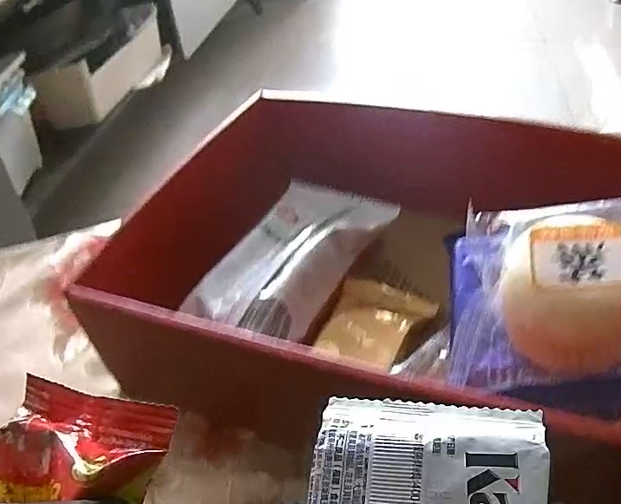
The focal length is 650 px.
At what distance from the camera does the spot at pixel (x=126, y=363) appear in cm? 30 cm from the camera.
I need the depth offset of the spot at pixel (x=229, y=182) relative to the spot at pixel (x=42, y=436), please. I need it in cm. Around 20 cm deeper.
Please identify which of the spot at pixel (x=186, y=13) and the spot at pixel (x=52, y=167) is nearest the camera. The closer one is the spot at pixel (x=52, y=167).
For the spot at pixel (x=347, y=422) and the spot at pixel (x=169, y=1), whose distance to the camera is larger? The spot at pixel (x=169, y=1) is the farther one.
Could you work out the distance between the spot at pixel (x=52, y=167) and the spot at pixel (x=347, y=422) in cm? They're about 83 cm apart.
